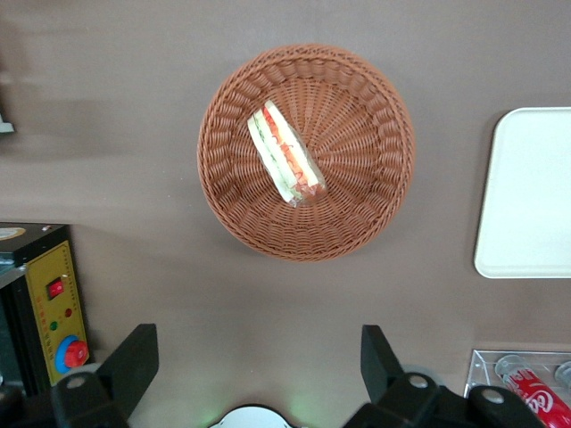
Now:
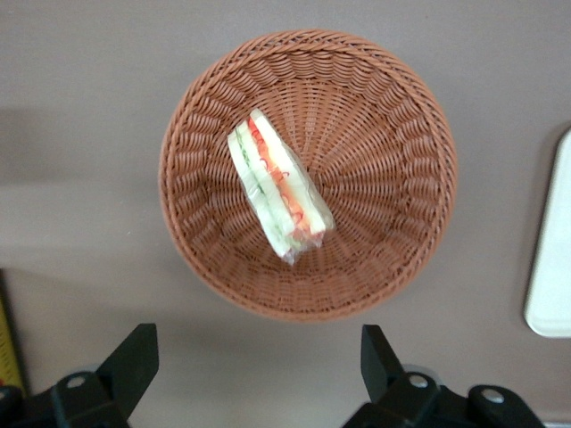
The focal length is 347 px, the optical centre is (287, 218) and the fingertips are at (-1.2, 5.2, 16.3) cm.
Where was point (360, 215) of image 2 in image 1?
[346, 181]
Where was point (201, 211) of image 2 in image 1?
[226, 178]
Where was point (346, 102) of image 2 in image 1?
[335, 96]
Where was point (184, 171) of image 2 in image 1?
[215, 146]
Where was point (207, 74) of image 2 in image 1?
[234, 75]
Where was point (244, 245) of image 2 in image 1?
[258, 205]
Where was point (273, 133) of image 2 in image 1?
[281, 117]
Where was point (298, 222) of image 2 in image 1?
[299, 178]
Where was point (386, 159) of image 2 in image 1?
[365, 138]
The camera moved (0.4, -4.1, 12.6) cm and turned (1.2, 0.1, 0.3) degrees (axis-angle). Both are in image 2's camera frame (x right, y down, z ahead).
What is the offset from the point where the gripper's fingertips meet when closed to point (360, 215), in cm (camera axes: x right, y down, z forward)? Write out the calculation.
Same point in image 1: (346, 181)
Lens distortion: small
Without the rotation = (346, 181) rotated by (-1.2, -0.1, -0.3) degrees = (345, 188)
Disparity in y = 188 − 215 = -27 px
Pixels from centre = 188 − 218 = -30 px
Depth = (focal length × move down − pixels from centre × move ahead) ÷ disparity = (347 × (-4.1) − (-30) × 12.6) ÷ (-27) = (-1422.7 − (-378)) ÷ (-27) = -1044.7 ÷ (-27) = 38.7 cm
Right of the camera = (x − centre x) × depth ÷ focal length = (360 − 287) × 38.7 ÷ 347 = 8.1 cm
Down from the camera = (y − centre y) × depth ÷ focal length = (215 − 218) × 38.7 ÷ 347 = -0.3 cm
Offset = (right, down, depth) − fingertips = (8.1, -0.3, 38.7) − (-1.2, 5.2, 16.3) = (9.3, -5.5, 22.4) cm
Is that point where the fingertips would close? no
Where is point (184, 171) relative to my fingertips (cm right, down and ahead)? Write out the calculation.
Same point in image 1: (215, 146)
Lens distortion: small
Without the rotation = (215, 146) rotated by (-1.2, -0.1, -0.3) degrees = (214, 154)
Disparity in x = 214 − 184 = 30 px
Pixels from centre = 214 − 287 = -73 px
Depth = (focal length × move right − pixels from centre × move ahead) ÷ disparity = (347 × 0.4 − (-73) × 12.6) ÷ 30 = (138.8 − (-919.8)) ÷ 30 = 1058.6 ÷ 30 = 35.3 cm
Right of the camera = (x − centre x) × depth ÷ focal length = (184 − 287) × 35.3 ÷ 347 = -10.5 cm
Down from the camera = (y − centre y) × depth ÷ focal length = (171 − 218) × 35.3 ÷ 347 = -4.8 cm
Offset = (right, down, depth) − fingertips = (-10.5, -4.8, 35.3) − (-1.2, 5.2, 16.3) = (-9.3, -10.0, 19.0) cm
Is that point where the fingertips would close? no
